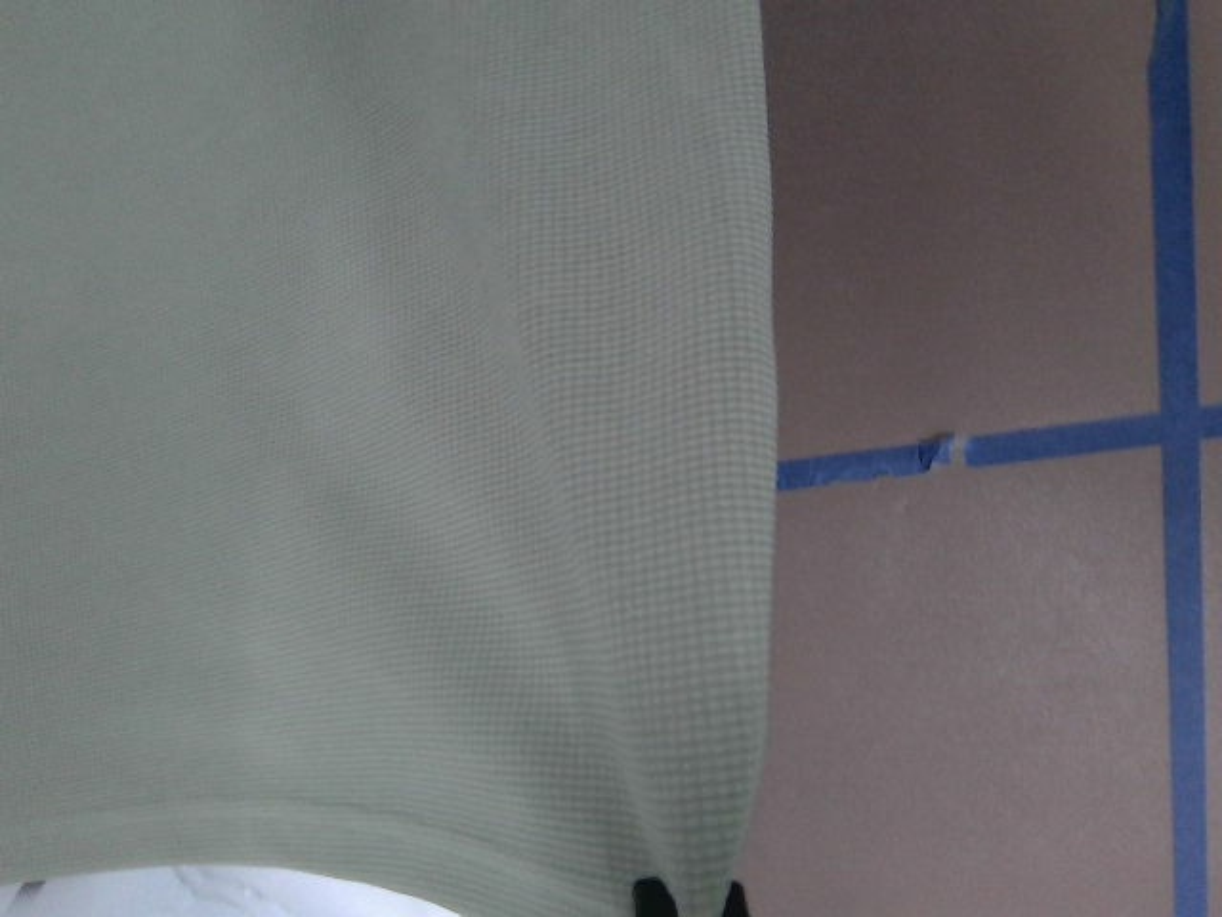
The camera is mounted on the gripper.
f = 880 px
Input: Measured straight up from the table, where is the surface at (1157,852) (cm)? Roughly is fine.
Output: It's 0 centimetres up.
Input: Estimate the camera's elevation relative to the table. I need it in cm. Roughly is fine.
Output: It's 28 centimetres up.
